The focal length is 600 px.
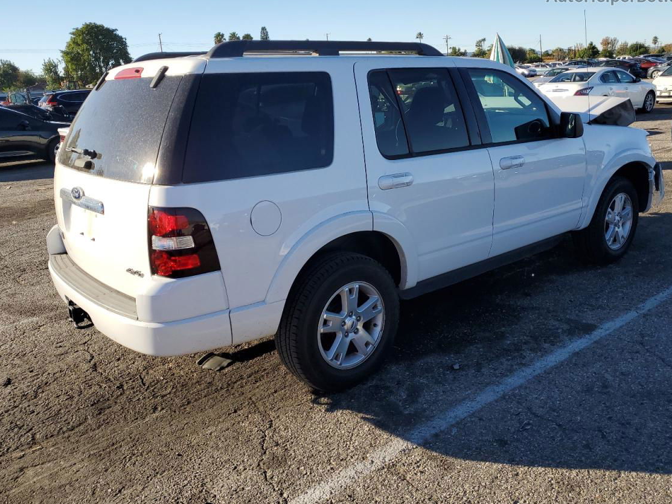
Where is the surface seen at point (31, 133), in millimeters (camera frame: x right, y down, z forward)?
(-7353, -2882, 14768)

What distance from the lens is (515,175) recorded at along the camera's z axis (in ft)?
14.5

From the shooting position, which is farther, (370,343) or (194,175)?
(370,343)

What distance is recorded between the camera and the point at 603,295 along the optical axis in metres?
4.90

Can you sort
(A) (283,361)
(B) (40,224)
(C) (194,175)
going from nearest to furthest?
(C) (194,175) < (A) (283,361) < (B) (40,224)

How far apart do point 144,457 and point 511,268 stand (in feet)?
12.4

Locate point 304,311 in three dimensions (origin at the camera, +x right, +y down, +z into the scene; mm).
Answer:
(-175, 327, 3327)

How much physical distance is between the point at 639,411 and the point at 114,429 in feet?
9.49

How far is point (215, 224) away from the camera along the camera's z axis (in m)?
2.98

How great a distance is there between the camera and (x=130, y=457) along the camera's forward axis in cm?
317

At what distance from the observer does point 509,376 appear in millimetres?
3737

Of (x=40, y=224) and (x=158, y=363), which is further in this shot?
(x=40, y=224)

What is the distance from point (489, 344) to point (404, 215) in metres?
1.16

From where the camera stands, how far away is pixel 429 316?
4.72 m

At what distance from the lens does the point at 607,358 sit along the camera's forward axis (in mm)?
3852

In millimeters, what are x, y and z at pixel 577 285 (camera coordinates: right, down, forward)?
(2087, 287, 5154)

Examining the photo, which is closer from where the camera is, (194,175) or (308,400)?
(194,175)

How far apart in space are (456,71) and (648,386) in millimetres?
2413

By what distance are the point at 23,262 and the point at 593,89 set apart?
599 inches

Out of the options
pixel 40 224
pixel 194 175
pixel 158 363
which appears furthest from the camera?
pixel 40 224

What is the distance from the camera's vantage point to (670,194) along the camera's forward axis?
27.4ft

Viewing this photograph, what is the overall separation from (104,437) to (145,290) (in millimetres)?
961

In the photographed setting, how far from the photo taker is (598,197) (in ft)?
17.1
